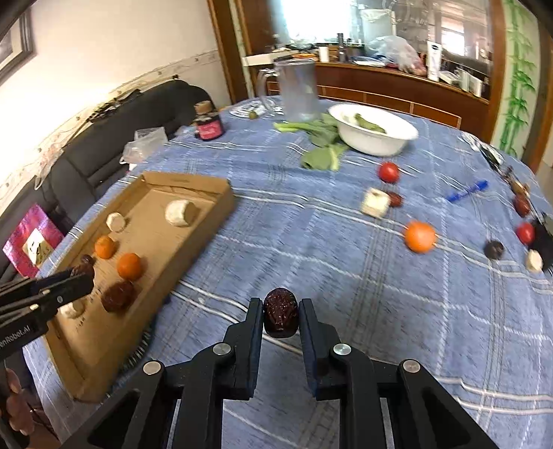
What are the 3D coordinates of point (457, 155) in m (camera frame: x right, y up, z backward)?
(0.350, 0.144, -0.331)

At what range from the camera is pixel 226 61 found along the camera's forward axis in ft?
3.924

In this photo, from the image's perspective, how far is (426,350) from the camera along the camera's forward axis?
0.139m

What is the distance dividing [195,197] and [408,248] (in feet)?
0.940

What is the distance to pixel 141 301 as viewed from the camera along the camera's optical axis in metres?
0.176

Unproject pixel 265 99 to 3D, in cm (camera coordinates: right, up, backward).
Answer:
(-2.3, 26.9, -44.2)

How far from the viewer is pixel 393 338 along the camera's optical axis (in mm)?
154

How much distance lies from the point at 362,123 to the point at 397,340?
35.5cm

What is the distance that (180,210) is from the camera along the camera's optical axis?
263 mm

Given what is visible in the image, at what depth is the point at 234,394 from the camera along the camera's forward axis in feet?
0.195

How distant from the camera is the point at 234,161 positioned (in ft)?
1.105

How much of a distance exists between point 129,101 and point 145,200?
1098mm

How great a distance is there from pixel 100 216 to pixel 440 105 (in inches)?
41.07

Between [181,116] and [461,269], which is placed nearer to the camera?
[461,269]

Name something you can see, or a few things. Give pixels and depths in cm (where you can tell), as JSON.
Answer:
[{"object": "tray", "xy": [203, 219], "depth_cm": 23.7}, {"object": "white bowl", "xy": [375, 131]}, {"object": "blue pen", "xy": [472, 189]}, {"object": "glass pitcher", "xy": [298, 90]}, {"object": "white chunk", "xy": [375, 203], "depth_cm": 23.3}, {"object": "dark jar", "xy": [208, 126], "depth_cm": 45.7}]

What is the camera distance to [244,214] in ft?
0.932

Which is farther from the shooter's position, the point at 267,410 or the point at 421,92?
the point at 421,92

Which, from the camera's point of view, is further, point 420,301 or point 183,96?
point 183,96
